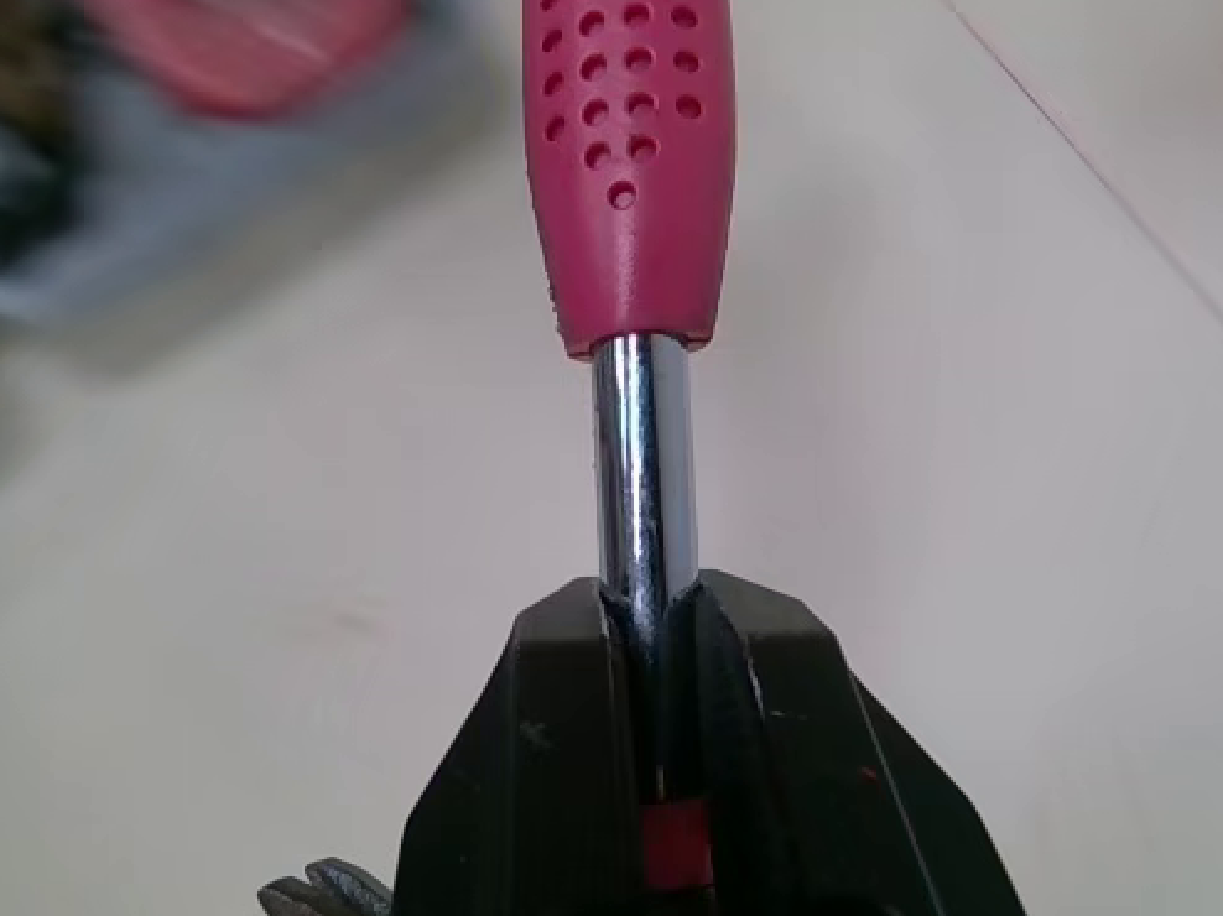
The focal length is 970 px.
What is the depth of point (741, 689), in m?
0.075
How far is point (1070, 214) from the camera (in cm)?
25.4
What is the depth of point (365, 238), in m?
0.207
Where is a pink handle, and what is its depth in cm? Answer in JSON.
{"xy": [627, 8], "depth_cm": 10.1}
